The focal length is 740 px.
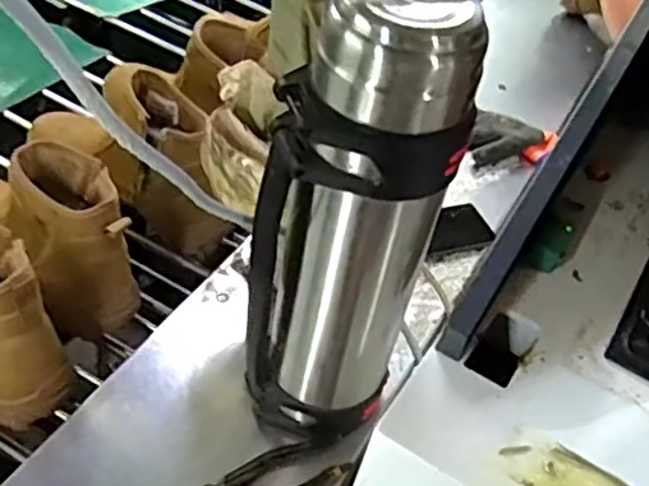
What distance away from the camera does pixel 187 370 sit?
0.721 metres

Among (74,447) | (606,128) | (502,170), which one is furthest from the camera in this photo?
(502,170)

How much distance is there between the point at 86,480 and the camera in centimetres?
62.3

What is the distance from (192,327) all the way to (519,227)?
354mm

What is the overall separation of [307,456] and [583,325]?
27.1 centimetres

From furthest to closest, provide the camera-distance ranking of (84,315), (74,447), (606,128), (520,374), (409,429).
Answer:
1. (606,128)
2. (84,315)
3. (74,447)
4. (520,374)
5. (409,429)

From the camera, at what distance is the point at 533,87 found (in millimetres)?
1380

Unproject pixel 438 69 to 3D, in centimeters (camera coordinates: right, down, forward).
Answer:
(6.8, -10.2, 44.3)

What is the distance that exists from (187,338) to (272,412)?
0.134 m

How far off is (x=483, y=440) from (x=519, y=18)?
113.8cm

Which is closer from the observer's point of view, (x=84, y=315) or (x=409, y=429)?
(x=409, y=429)

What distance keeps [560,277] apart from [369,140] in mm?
302

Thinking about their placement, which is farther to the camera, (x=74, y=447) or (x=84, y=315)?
(x=84, y=315)

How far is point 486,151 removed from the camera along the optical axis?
3.376 ft

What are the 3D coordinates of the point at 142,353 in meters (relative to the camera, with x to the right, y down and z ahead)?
(-0.182, 0.113, 0.737)

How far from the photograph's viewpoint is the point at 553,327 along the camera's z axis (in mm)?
629

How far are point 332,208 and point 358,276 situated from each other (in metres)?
0.077

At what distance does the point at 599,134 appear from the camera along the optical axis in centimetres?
83.3

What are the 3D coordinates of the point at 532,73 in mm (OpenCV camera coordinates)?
(388, -314, 1393)

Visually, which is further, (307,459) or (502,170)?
(502,170)

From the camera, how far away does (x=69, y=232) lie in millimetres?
704

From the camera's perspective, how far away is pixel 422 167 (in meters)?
0.478

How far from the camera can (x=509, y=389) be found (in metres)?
0.570
